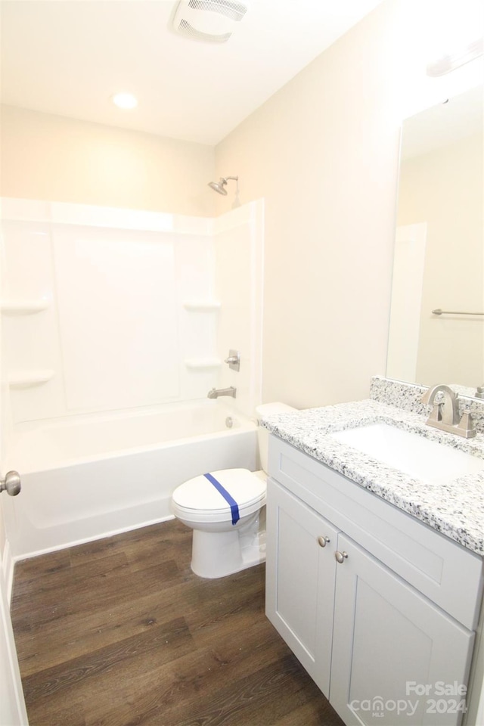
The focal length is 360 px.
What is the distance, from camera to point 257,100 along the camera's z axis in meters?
2.15

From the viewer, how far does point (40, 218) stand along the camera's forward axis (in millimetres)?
2367

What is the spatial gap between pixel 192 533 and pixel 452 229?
1.98 m

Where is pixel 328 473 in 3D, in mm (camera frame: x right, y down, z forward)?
(253, 324, 1047)

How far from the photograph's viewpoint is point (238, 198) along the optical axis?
101 inches

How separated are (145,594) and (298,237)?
6.43 feet

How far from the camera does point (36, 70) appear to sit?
6.09 feet

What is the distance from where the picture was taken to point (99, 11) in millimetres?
1467

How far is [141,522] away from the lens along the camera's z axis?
2186 millimetres

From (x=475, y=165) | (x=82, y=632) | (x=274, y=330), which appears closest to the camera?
(x=475, y=165)

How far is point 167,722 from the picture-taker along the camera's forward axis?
117 cm

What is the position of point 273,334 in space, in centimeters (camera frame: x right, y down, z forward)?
(20, -18, 228)

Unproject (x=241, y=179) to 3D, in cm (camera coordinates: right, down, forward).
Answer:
(0, -127, 249)

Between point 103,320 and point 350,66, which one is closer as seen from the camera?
point 350,66

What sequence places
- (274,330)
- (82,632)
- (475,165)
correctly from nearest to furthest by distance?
(475,165) < (82,632) < (274,330)

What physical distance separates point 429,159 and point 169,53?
1.33m

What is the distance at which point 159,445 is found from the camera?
7.14 feet

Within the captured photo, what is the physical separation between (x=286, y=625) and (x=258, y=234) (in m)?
2.06

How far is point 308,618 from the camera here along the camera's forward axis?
3.89 ft

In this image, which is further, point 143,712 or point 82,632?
point 82,632

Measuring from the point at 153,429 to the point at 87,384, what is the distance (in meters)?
0.61

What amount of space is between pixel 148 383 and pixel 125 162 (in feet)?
5.35

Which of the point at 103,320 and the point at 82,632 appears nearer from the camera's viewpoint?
the point at 82,632
